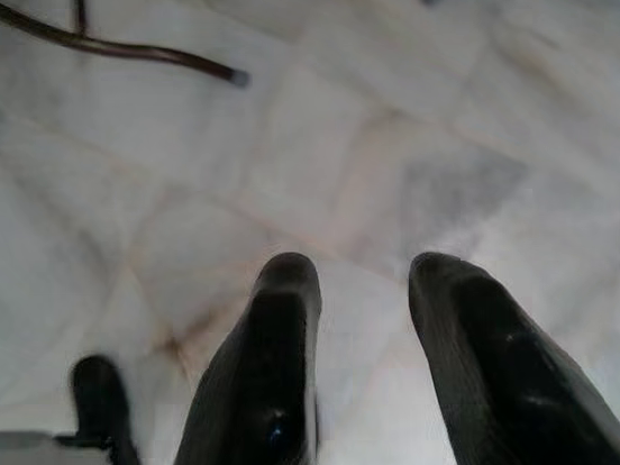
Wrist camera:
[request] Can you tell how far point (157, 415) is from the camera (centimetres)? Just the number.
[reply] 63.6
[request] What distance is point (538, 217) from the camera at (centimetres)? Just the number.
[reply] 65.4
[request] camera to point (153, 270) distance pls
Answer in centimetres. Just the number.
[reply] 67.3
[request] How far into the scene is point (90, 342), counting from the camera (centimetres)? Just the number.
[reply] 66.1
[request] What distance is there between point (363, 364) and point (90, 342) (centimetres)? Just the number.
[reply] 39.8
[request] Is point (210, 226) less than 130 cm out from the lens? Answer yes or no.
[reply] yes
